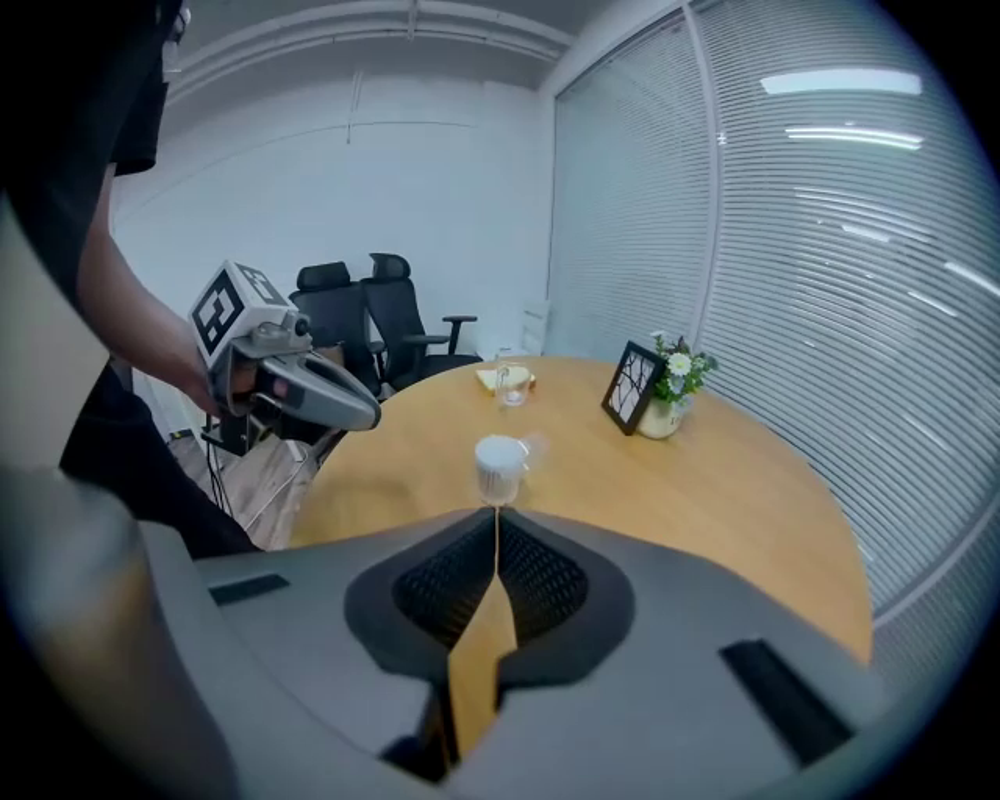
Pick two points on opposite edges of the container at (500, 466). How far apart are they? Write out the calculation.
True size: about 5.1 cm
Edges: (477, 471), (524, 471)
Size in the image = 524 - 477 = 47 px
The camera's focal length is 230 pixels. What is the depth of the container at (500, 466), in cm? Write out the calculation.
Distance from the camera = focal length * true size / size in the image = 230 * 5.1 / 47 = 25.0 cm
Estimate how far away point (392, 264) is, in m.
1.305
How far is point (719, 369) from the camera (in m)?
0.633
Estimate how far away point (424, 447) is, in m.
0.366
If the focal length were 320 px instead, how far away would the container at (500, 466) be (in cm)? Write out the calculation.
Distance from the camera = focal length * true size / size in the image = 320 * 5.1 / 47 = 34.7 cm
